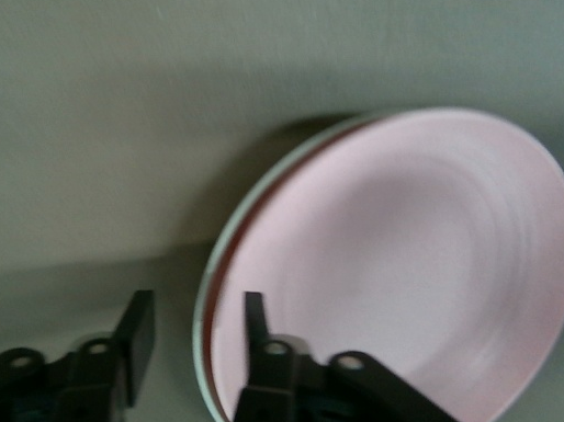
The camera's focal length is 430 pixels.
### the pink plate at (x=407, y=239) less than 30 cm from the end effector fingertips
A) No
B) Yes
B

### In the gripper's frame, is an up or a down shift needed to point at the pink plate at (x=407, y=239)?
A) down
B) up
B

